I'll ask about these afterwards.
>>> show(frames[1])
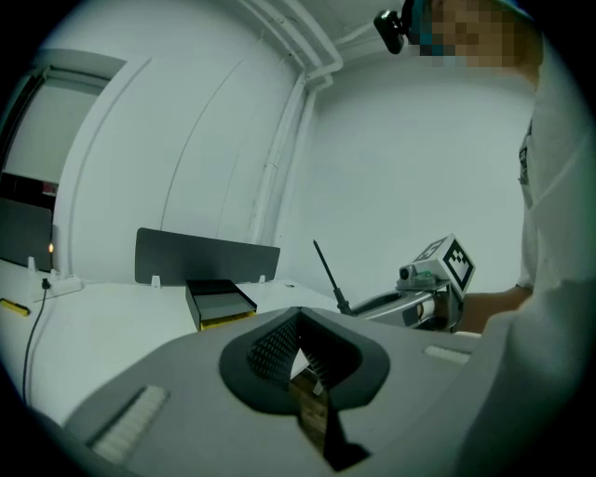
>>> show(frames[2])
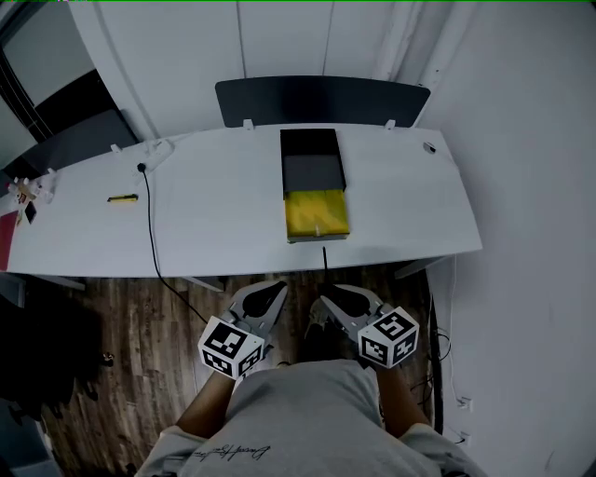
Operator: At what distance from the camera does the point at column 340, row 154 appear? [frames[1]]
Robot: about 1.051 m
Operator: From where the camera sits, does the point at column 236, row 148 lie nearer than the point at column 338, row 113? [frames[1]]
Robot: yes
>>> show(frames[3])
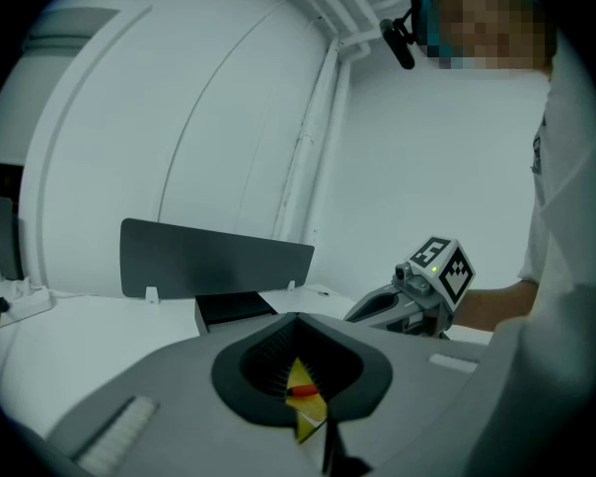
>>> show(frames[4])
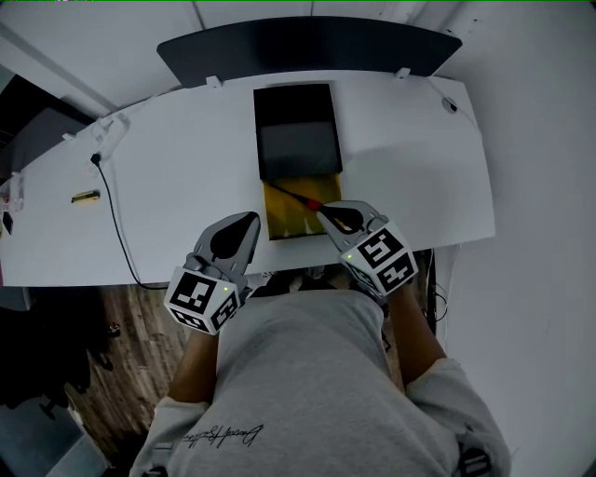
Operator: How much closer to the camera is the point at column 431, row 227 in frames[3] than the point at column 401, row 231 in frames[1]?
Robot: 0.118 m
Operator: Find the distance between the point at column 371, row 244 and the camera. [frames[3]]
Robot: about 0.803 m
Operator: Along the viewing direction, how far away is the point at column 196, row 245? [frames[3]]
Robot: about 0.401 m
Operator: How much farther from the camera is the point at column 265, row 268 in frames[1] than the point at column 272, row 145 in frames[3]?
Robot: 0.254 m
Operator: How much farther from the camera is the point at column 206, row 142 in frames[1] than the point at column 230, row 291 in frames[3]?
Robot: 0.081 m
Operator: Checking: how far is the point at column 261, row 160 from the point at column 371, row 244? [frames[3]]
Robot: about 0.725 m
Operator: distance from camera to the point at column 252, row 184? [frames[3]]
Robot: about 0.626 m
